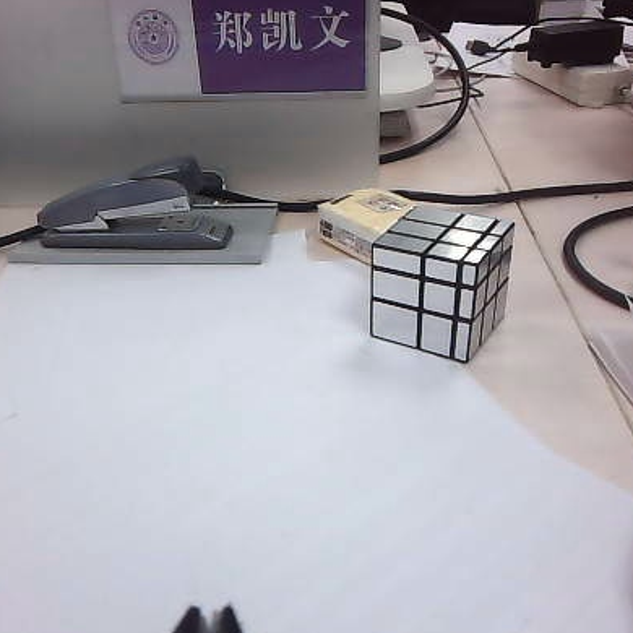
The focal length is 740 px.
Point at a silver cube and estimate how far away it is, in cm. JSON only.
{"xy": [440, 279], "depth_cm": 36.7}
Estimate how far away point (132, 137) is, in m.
0.57
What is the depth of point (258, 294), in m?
0.46
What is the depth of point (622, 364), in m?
0.37
